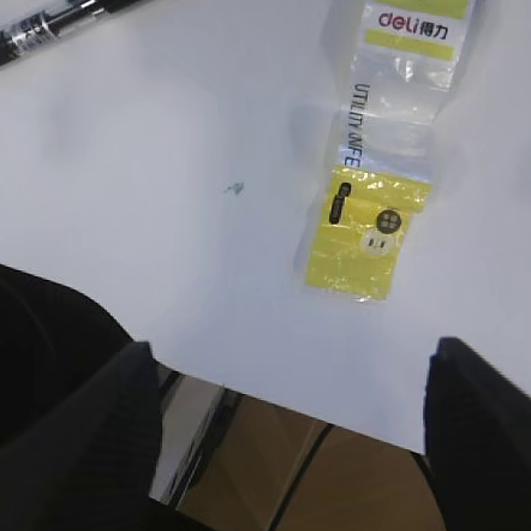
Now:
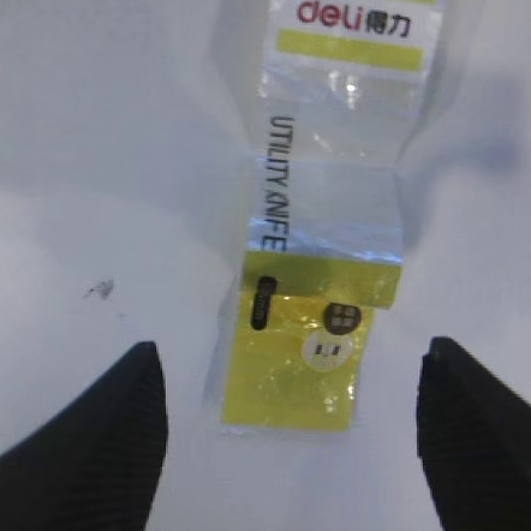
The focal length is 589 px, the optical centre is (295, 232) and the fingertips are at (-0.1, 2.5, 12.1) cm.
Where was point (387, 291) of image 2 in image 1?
[421, 200]
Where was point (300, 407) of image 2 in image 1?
[355, 280]
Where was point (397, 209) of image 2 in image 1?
[431, 150]
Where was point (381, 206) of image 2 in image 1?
[421, 147]
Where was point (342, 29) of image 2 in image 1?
[405, 31]
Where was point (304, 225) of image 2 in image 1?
[371, 154]
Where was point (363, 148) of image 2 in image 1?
[412, 109]
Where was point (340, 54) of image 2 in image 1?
[403, 47]
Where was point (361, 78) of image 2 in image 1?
[414, 63]
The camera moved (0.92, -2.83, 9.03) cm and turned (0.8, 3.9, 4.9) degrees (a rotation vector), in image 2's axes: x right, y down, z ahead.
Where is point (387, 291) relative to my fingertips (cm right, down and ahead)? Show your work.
Same point in image 1: (421, 200)
Lens distortion: small
Corrected for the turn = (421, 200) rotated by (-0.8, -3.9, -4.9) degrees = (377, 200)
Shift in y = 200 - 291 = -91 px
Pixels from centre = 200 - 232 = -32 px
Depth = (focal length * move down - pixels from centre * move ahead) / shift = (589 * (-2.83) - (-32) * 9.03) / (-91) = (-1666.87 - (-288.96)) / (-91) = -1377.91 / (-91) = 15.1 cm
Right of the camera = (x - centre x) * depth / focal length = (387 - 295) * 15.1 / 589 = 2.4 cm
Down from the camera = (y - centre y) * depth / focal length = (291 - 232) * 15.1 / 589 = 1.5 cm
From the fingertips = (right, down, depth) - fingertips = (2.4, 1.5, 15.1) - (-0.1, 2.5, 12.1) = (2.5, -1.0, 3.0) cm
Would closing now pinch that exact spot? no
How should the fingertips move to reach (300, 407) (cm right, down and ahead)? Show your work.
Same point in image 1: (355, 280)
Lens distortion: small
Corrected for the turn = (355, 280) rotated by (-0.8, -3.9, -4.9) degrees = (319, 284)
Shift in y = 284 - 407 = -123 px
Pixels from centre = 284 - 232 = 52 px
Depth = (focal length * move down - pixels from centre * move ahead) / shift = (589 * (-2.83) - 52 * 9.03) / (-123) = (-1666.87 - 469.56) / (-123) = -2136.43 / (-123) = 17.4 cm
Right of the camera = (x - centre x) * depth / focal length = (300 - 295) * 17.4 / 589 = 0.1 cm
Down from the camera = (y - centre y) * depth / focal length = (407 - 232) * 17.4 / 589 = 5.2 cm
From the fingertips = (right, down, depth) - fingertips = (0.1, 5.2, 17.4) - (-0.1, 2.5, 12.1) = (0.2, 2.7, 5.3) cm
Would closing now pinch that exact spot? no
